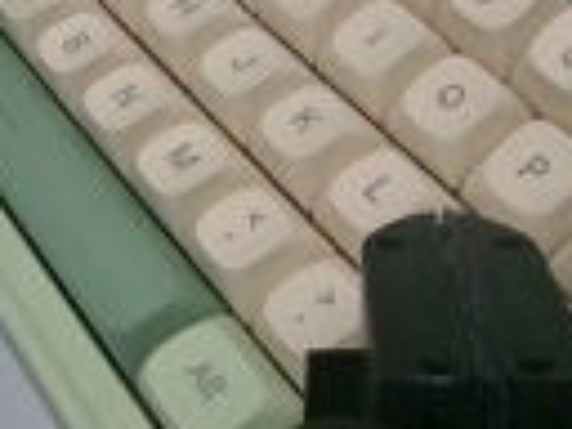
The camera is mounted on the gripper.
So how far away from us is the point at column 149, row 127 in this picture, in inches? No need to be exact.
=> approx. 7 inches
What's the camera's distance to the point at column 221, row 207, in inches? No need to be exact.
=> approx. 6 inches
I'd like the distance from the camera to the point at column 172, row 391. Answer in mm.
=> approx. 139 millimeters
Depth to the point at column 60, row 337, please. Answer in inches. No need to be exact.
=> approx. 6 inches
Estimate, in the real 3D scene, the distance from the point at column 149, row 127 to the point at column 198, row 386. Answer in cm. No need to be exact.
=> approx. 5 centimeters
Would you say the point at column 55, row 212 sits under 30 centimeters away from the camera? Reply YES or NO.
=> YES
